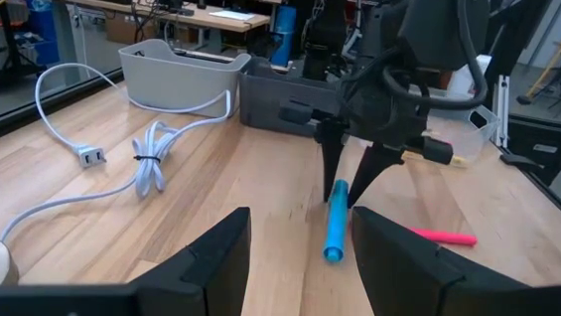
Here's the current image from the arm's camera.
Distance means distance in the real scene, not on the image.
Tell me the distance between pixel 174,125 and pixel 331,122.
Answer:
Just about 26.4 centimeters.
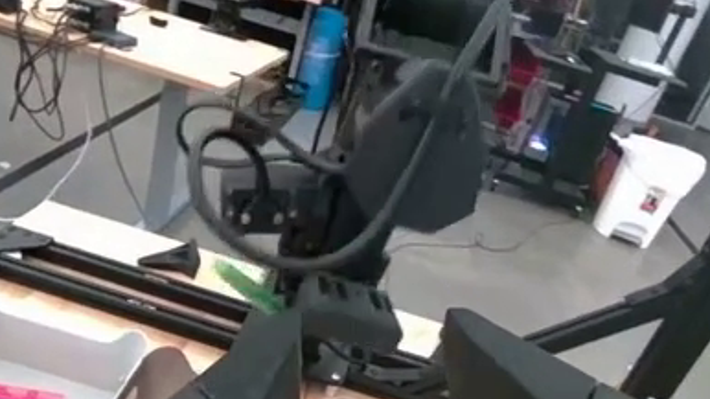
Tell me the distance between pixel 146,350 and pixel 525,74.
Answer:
Just about 372.5 centimeters.
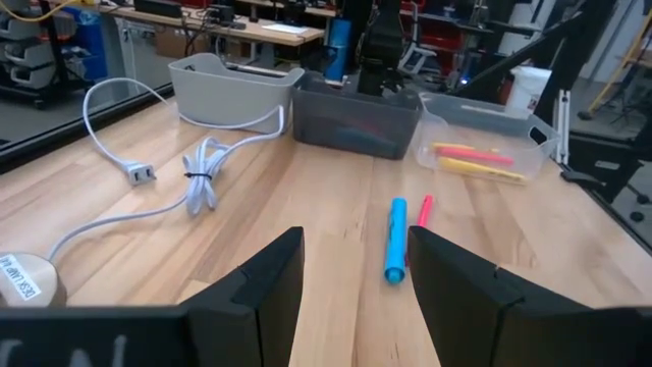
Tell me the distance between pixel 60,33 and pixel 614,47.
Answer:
Just about 626.3 centimeters.
